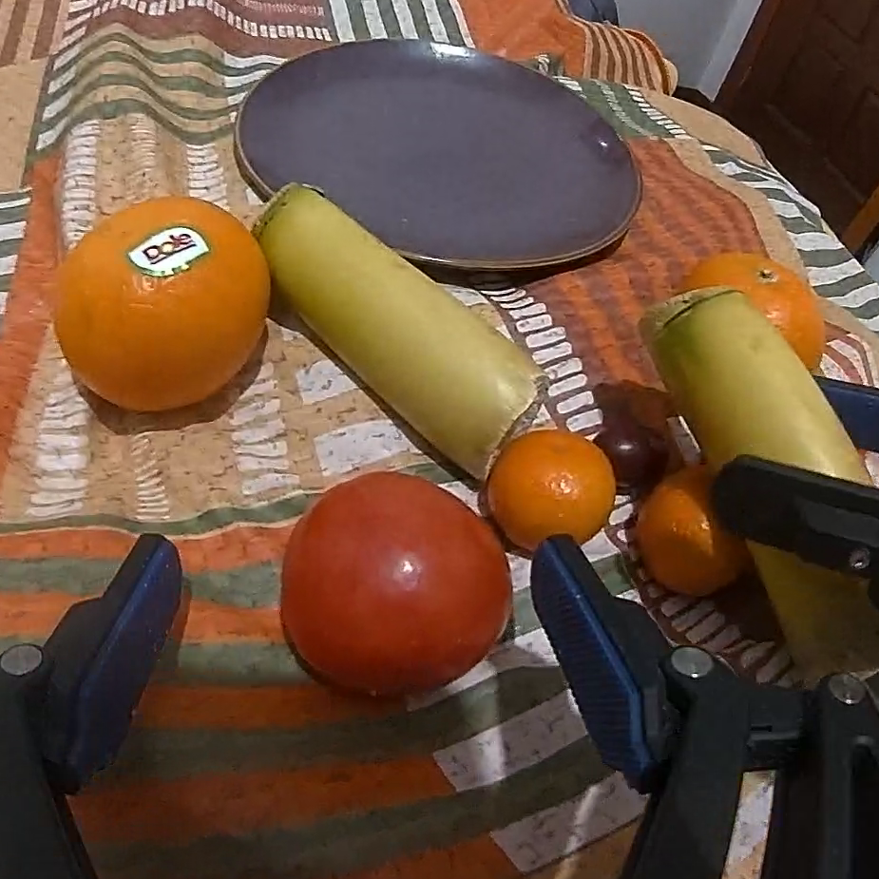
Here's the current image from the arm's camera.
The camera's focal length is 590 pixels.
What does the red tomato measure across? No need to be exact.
46 mm

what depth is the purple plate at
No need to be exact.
255 mm

